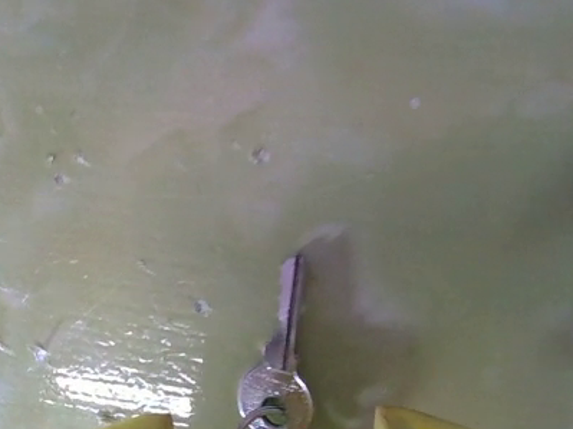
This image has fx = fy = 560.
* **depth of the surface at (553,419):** 0.097m
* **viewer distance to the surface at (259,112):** 0.104m
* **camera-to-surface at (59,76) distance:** 0.112m
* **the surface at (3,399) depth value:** 0.119m
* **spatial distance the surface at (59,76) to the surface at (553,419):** 0.113m
